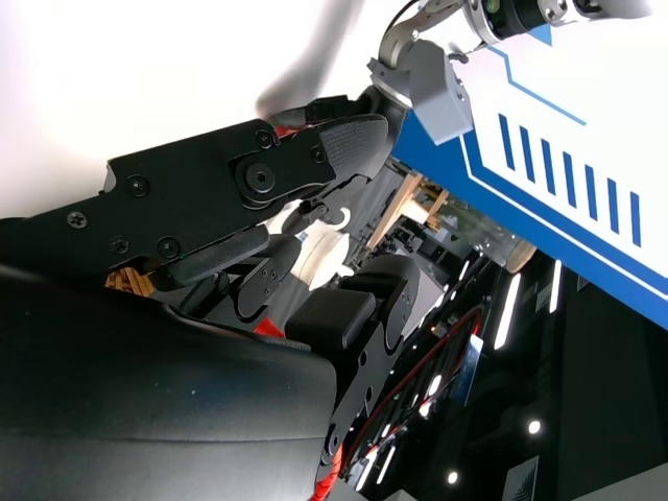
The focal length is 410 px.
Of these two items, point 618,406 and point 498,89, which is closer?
point 498,89

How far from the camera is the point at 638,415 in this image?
9.022 ft

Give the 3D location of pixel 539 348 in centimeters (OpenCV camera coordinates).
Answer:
(208.2, 97.5, 421.4)

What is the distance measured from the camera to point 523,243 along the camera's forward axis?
1.659 m

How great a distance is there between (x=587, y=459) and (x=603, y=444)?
16.0 centimetres

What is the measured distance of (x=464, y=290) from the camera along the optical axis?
19.923ft

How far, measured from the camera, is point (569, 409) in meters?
3.305

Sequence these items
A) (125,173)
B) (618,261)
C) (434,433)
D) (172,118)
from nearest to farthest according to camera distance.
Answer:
(125,173)
(172,118)
(618,261)
(434,433)

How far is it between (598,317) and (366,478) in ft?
10.784

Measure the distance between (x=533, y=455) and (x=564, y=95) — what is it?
10.607ft

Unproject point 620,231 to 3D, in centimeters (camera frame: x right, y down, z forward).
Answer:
(79.3, -6.2, 113.9)

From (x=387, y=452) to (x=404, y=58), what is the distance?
559.1 cm

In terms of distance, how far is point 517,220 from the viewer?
1.285 meters

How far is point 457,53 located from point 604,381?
11.948 ft

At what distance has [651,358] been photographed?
2.972m

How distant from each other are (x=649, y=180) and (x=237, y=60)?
3.662 ft

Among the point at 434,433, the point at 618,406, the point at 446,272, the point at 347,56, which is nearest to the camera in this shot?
the point at 347,56

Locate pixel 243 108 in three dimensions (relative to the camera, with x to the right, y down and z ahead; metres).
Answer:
(-0.083, -0.130, 0.366)

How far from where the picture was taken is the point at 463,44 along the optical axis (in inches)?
14.97

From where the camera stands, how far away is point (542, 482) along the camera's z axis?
3051 millimetres

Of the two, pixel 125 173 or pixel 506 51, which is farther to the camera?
pixel 506 51

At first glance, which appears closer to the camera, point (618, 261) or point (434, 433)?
point (618, 261)

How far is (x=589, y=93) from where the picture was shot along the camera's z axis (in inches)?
38.15
